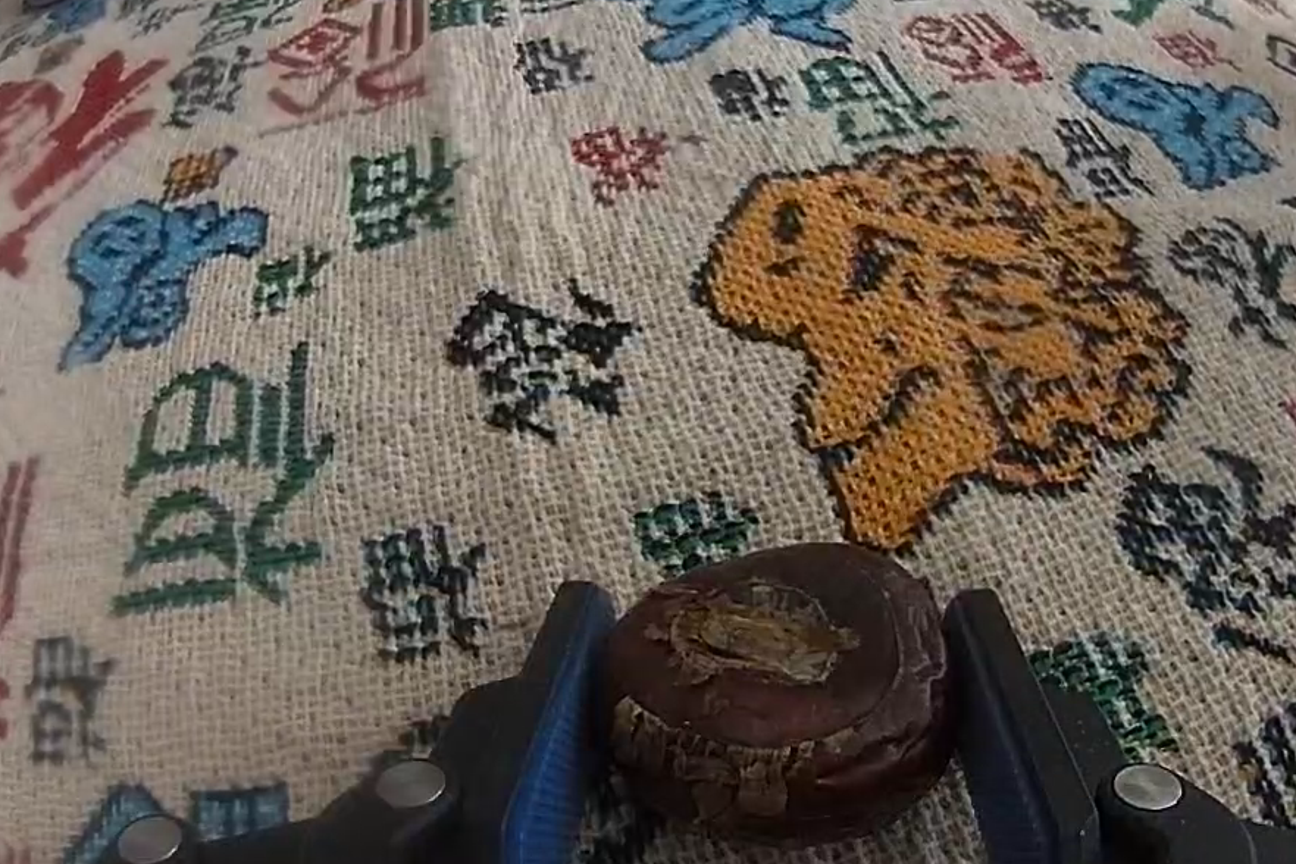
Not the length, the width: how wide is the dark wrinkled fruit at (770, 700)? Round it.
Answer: 4 centimeters, roughly.
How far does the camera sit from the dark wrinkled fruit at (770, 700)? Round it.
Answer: About 10 centimeters from the camera.
